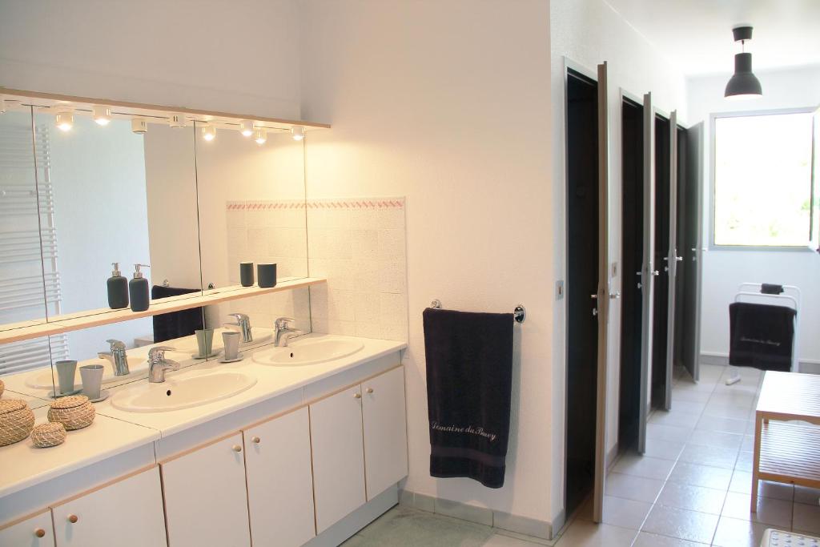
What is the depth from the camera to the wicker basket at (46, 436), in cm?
187.8
